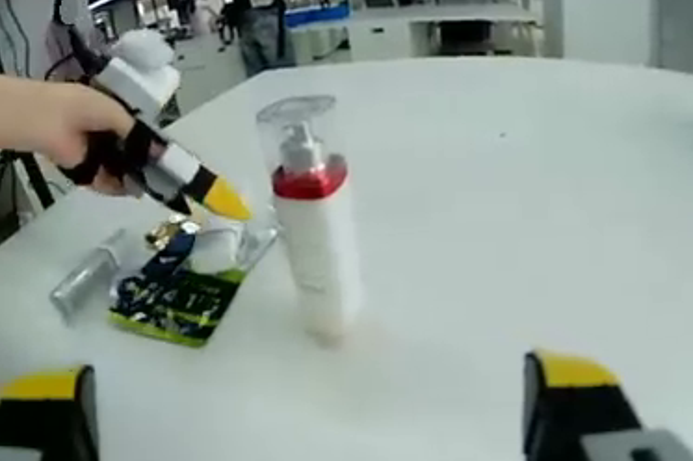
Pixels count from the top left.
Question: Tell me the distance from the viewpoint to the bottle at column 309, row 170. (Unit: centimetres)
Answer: 21.2

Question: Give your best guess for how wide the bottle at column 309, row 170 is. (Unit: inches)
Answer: 1.7

